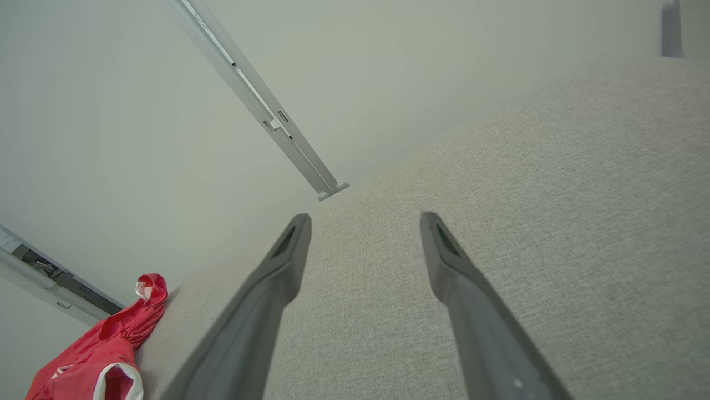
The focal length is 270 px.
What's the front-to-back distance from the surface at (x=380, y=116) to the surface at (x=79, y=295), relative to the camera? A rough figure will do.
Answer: Just about 32 cm.
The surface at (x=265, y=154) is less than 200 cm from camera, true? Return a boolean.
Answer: true
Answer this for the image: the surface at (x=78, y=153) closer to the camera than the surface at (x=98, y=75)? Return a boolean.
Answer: false
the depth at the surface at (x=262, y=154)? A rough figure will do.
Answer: It's about 79 cm away.
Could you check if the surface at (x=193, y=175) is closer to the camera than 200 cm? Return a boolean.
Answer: true
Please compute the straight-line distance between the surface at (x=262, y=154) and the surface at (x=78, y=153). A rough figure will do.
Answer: It's about 54 cm.
